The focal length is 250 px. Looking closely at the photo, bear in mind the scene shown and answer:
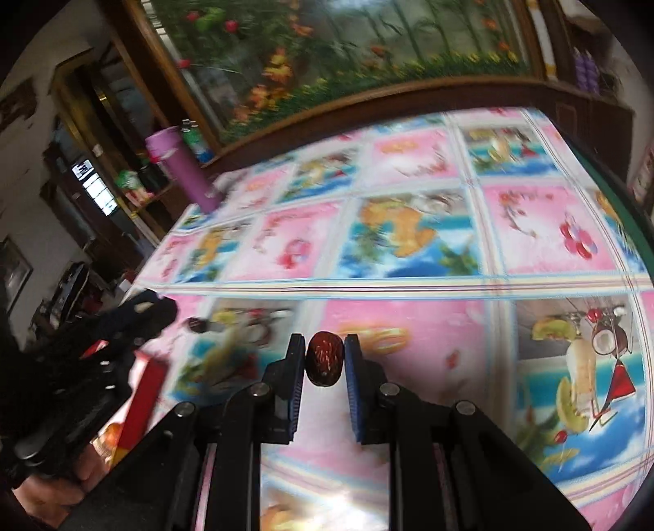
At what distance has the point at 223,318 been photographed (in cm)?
24.6

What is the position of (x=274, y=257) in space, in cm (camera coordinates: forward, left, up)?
(27.8, 5.5, 2.0)

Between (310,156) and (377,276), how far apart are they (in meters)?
0.336

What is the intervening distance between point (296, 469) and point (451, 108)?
1217 mm

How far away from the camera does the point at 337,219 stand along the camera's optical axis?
278 mm

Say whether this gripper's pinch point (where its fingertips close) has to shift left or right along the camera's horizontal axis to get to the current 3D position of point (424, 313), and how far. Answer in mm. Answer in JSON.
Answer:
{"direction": "right", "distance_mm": 69}

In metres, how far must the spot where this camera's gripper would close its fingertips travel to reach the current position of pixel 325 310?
0.073

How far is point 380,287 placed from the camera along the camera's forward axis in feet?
0.639

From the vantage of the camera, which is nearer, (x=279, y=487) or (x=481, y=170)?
(x=279, y=487)

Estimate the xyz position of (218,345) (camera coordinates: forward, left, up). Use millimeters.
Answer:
(223, 103, -68)

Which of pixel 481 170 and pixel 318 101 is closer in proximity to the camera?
pixel 481 170

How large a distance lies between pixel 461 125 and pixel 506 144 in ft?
0.279

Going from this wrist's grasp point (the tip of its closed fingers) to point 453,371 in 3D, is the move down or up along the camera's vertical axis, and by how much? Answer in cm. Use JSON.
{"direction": "down", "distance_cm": 2.2}

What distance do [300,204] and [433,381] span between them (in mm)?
278

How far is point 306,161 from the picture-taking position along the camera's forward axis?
0.430 m

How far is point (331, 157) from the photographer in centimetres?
40.0

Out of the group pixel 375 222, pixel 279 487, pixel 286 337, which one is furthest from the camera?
pixel 375 222

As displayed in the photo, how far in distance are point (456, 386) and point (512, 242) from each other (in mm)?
131

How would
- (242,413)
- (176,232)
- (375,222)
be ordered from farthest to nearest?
1. (176,232)
2. (375,222)
3. (242,413)

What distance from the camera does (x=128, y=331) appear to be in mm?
109

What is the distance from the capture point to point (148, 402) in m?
0.195

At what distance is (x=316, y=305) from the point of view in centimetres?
20.9

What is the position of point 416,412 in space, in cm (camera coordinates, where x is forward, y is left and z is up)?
(6.7, -2.9, -4.3)

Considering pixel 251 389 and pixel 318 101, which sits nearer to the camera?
pixel 251 389

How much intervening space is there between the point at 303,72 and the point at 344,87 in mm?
214

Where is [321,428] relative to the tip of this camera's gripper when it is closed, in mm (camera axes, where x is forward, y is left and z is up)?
(11, 3, -61)

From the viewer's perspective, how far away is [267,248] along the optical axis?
0.969 ft
